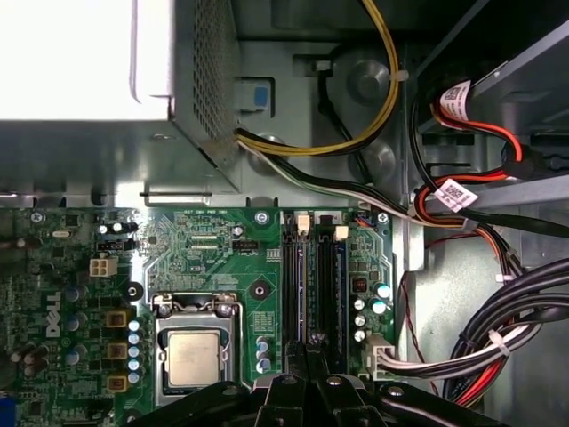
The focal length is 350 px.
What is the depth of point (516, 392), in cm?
23.1
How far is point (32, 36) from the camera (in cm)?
7.0
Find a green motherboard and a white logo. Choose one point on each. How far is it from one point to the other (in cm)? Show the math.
Green motherboard: pixel (135, 309), depth ≈ 20.6 cm
White logo: pixel (54, 331), depth ≈ 20.5 cm
Offset in the image plane ≈ 5.0 cm
Depth offset = 20.6 - 20.5 = 0.1 cm
Straight-line distance = √(offset in the image plane² + depth offset²) = √(5.0² + 0.1²) = 5.0 cm
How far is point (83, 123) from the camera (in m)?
0.072
